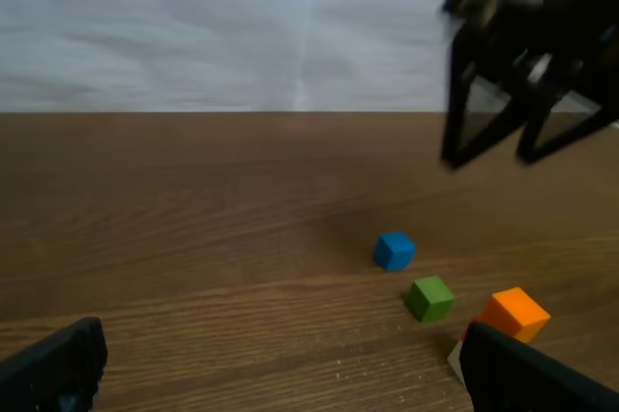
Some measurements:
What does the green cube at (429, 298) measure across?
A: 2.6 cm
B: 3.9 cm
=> B: 3.9 cm
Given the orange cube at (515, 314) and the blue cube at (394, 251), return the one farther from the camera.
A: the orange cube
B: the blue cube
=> B: the blue cube
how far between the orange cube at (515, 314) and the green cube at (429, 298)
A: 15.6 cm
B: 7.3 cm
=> B: 7.3 cm
